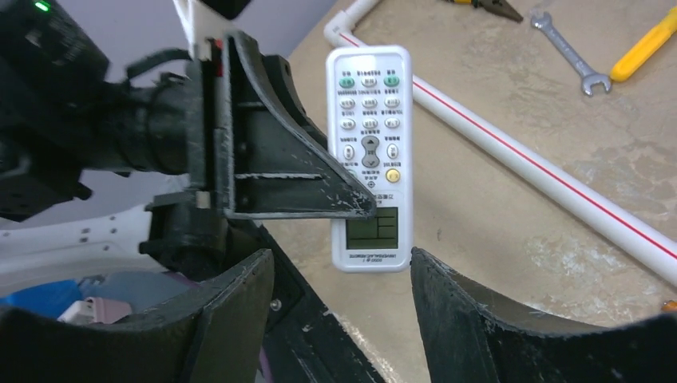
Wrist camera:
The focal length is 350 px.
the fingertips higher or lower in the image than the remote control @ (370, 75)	lower
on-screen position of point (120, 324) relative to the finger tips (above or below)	below
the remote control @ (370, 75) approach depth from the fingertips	10 centimeters
